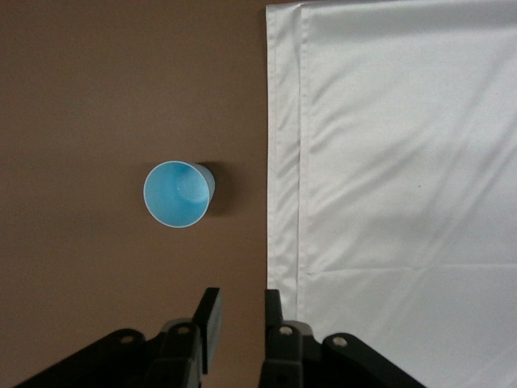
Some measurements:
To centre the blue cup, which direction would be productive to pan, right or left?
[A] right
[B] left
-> B
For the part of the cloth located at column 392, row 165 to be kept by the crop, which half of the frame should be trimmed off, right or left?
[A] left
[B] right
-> A
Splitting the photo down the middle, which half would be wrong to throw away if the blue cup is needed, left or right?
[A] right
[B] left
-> B
